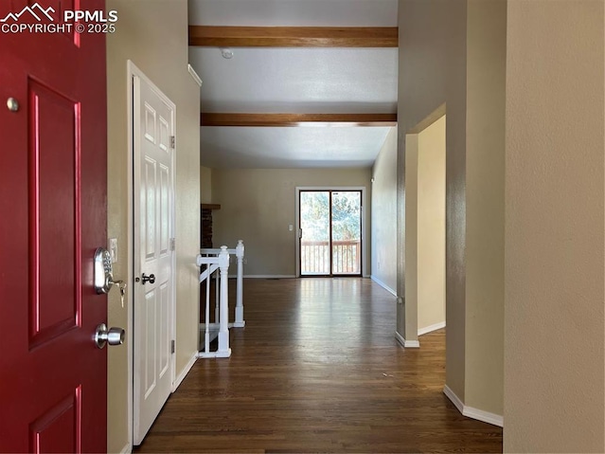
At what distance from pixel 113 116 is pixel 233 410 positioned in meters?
1.89

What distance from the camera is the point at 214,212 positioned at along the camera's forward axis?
29.2 feet

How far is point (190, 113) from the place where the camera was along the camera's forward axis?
10.7 ft

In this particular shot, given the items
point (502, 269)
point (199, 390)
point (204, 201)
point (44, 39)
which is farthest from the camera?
point (204, 201)

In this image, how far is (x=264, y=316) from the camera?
5.14 metres

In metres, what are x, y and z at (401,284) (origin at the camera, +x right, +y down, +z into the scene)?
(1.02, 0.60, 3.93)

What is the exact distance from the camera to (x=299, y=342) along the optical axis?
3935mm

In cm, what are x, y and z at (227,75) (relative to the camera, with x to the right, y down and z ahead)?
(-98, -198, 499)

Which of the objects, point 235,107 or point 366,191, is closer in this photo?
point 235,107

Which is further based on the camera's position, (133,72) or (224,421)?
(224,421)

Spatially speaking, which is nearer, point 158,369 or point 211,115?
point 158,369

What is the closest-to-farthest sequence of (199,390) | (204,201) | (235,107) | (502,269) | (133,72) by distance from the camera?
(133,72) < (502,269) < (199,390) < (235,107) < (204,201)

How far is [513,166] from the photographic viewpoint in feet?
3.41

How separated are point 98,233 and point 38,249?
0.84 feet

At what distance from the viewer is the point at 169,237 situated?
262 centimetres

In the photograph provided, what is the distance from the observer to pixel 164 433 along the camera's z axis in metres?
2.20

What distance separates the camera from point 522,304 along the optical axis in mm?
1008

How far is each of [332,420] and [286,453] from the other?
0.44m

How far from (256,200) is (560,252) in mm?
8239

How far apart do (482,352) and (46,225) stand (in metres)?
2.45

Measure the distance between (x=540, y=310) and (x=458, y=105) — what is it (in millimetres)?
1933

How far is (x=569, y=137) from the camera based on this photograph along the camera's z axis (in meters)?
0.84

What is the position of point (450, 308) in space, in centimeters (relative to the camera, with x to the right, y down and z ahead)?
(104, 57, 268)
